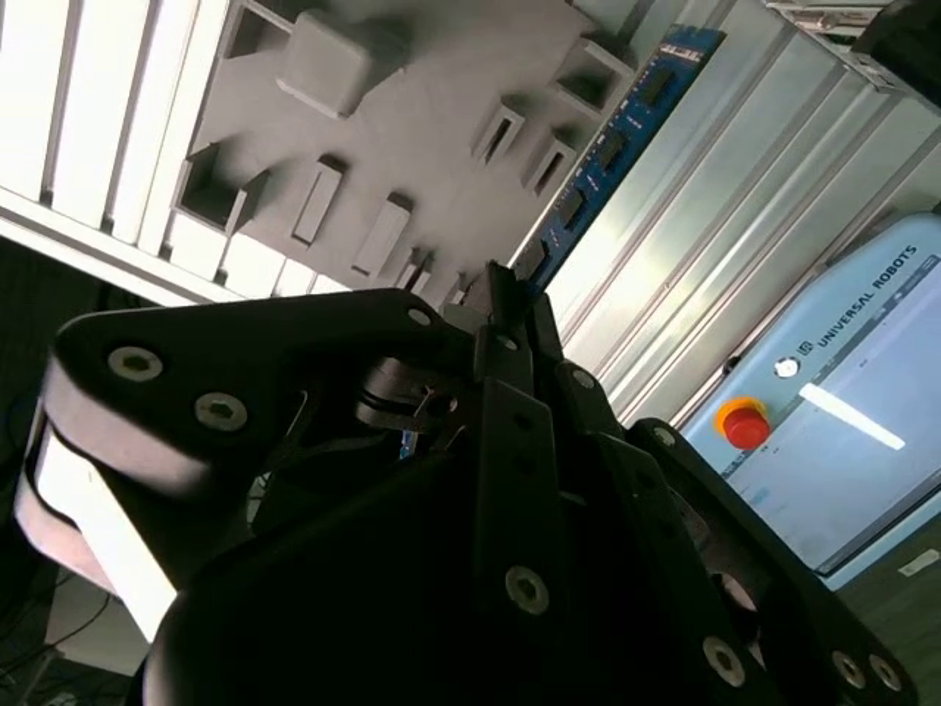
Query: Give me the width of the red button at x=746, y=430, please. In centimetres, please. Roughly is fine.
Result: 3 cm.
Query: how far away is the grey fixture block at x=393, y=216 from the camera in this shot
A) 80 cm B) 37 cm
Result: B)
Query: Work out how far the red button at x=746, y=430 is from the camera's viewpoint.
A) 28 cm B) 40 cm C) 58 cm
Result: B)
